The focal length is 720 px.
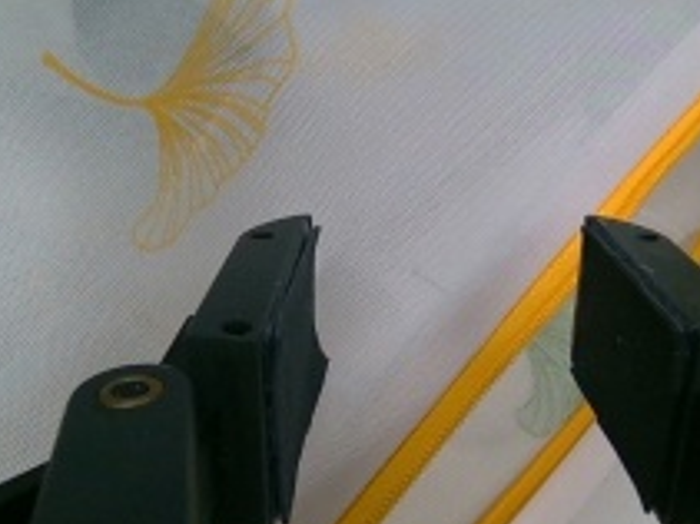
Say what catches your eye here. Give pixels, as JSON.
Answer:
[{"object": "zipper", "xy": [562, 290]}]

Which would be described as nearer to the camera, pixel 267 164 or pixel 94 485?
pixel 94 485

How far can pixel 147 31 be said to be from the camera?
0.697ft

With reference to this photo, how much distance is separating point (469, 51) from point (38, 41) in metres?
0.12

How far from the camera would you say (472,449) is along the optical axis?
17.8 cm

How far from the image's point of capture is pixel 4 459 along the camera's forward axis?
0.15 metres

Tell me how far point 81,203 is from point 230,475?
0.12 m

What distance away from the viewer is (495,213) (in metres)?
0.20

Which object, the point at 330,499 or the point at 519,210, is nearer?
the point at 330,499

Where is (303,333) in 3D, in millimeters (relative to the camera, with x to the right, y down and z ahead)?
(-6, 10, 99)

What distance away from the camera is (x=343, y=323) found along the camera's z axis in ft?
0.60

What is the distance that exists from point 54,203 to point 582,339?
0.13 meters

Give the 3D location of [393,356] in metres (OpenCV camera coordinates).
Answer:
(0.011, 0.024, 0.184)

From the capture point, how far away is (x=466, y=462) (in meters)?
0.18

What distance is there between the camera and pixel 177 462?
2.54 inches

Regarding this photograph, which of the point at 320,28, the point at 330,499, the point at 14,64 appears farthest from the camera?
the point at 320,28

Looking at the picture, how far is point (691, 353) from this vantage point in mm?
76

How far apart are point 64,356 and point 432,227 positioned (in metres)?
0.10
